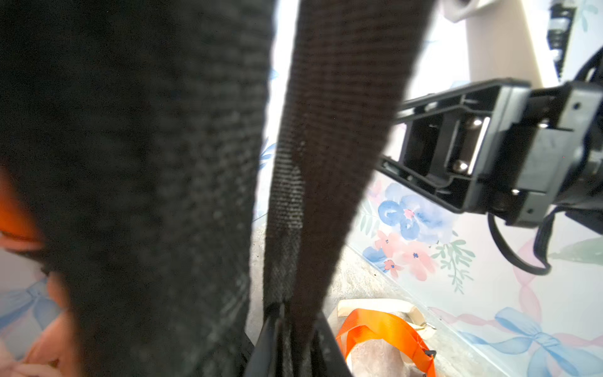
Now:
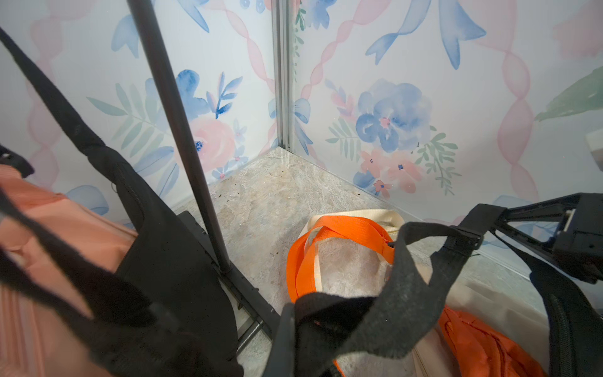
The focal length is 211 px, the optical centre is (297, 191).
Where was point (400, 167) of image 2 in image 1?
[415, 255]
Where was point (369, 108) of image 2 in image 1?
[396, 198]
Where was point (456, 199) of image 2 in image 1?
[464, 298]
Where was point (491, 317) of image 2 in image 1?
out of view
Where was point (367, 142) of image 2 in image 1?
[387, 224]
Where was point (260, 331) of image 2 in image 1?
out of view
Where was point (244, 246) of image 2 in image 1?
hidden
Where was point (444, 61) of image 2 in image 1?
hidden
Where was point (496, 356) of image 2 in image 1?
out of view
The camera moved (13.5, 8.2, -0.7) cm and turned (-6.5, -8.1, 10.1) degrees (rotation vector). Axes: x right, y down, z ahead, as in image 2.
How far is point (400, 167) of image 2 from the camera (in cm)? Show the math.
Match in image 1: (415, 255)
Lens distortion: small
Without the rotation = (415, 255) rotated by (6.5, 8.1, -10.1) degrees = (463, 209)
Parallax in x = 463 - 400 = 63 px
Pixels from centre = 463 - 297 = 166 px
Depth = (focal length * move right - pixels from centre * move ahead) / parallax = (211 * 13.5 - 166 * (-0.7)) / 63 = (2848.5 - (-116.2)) / 63 = 2964.7 / 63 = 47.1 cm
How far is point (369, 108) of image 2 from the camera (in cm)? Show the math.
Match in image 1: (396, 198)
Lens distortion: small
Without the rotation = (396, 198) rotated by (6.5, 8.1, -10.1) degrees = (434, 152)
Parallax in x = 434 - 369 = 65 px
Pixels from centre = 434 - 297 = 137 px
Depth = (focal length * move right - pixels from centre * move ahead) / parallax = (211 * 13.5 - 137 * (-0.7)) / 65 = (2848.5 - (-95.9)) / 65 = 2944.4 / 65 = 45.3 cm
